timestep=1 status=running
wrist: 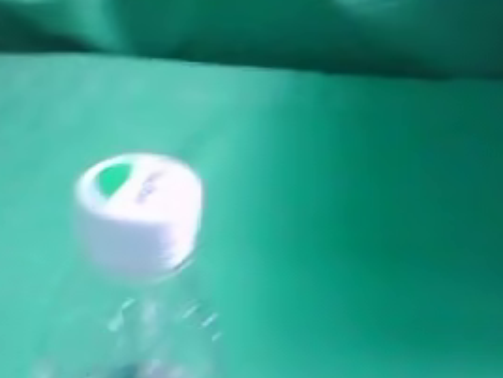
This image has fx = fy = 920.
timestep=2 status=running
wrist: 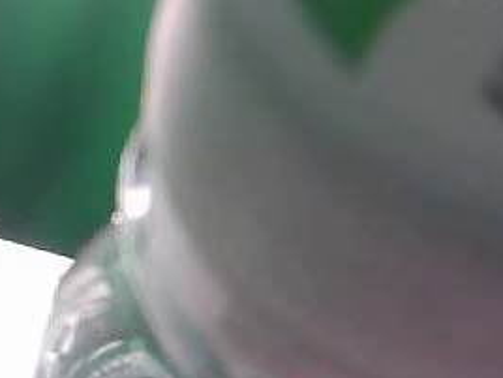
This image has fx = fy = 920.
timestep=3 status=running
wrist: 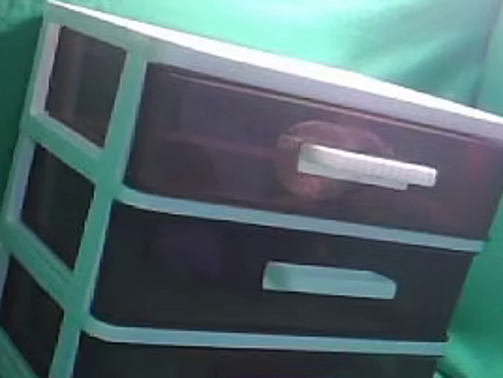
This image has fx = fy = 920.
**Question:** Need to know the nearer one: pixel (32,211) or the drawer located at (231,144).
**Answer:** Closer: the drawer located at (231,144)

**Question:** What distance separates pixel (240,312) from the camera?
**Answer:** Pixel (240,312) sits about 26in away.

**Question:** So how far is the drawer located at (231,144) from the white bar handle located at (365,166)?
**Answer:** I get 4in.

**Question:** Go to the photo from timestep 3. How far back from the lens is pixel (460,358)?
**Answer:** Looks like 40in.

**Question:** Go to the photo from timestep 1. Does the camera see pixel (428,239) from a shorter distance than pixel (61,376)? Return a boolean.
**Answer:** False

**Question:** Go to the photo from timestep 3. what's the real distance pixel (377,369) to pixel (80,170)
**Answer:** About 12in.

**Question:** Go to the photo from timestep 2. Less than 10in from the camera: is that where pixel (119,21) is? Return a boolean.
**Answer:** False

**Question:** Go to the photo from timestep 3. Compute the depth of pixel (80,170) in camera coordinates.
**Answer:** Pixel (80,170) sits about 26in away.

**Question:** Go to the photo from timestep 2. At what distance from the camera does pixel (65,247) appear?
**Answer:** I'd say 25in.

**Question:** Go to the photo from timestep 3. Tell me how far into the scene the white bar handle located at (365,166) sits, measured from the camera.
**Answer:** The depth is 26in.

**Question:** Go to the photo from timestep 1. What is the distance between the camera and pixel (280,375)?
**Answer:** 17in or so.

